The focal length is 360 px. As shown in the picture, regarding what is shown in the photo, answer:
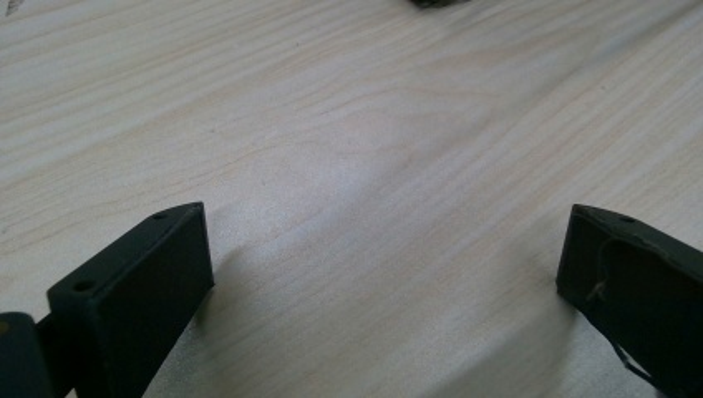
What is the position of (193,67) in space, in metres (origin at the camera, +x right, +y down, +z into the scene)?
(-0.060, -0.050, 0.135)

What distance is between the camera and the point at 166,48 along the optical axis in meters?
0.140

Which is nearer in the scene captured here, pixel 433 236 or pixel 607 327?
pixel 607 327

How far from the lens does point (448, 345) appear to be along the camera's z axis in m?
0.091

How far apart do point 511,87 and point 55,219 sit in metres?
0.155

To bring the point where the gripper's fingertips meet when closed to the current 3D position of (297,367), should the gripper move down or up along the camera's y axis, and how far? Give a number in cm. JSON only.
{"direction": "down", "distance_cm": 3.4}

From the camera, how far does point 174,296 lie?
7.3 cm

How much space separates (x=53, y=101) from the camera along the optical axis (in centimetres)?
12.8

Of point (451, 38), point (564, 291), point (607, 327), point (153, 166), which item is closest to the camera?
point (607, 327)

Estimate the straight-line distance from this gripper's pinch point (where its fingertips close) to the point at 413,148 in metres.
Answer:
0.027

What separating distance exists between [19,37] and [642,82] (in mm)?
239

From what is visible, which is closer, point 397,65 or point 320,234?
point 320,234

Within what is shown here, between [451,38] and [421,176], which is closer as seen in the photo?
[421,176]

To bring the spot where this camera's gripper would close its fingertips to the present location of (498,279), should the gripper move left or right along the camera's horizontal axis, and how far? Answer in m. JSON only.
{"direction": "right", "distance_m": 0.031}

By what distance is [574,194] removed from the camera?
0.109 m

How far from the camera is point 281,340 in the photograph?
9.2 centimetres

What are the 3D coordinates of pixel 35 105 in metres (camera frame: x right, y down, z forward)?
(-0.113, -0.034, 0.128)

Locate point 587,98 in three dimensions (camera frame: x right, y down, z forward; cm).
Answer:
(8.3, -3.5, 12.6)

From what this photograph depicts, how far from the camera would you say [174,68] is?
13.5cm

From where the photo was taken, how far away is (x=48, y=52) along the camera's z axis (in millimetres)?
139

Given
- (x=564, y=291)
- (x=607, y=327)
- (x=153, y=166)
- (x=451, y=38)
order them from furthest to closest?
(x=451, y=38)
(x=153, y=166)
(x=564, y=291)
(x=607, y=327)

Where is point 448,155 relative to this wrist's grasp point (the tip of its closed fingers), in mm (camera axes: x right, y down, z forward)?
(22, -22, 3)

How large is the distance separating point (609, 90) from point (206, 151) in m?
0.142

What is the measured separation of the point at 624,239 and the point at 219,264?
3.74 inches

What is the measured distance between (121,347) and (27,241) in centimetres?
7.4

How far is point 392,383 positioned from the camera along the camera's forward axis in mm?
88

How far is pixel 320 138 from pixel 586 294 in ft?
0.277
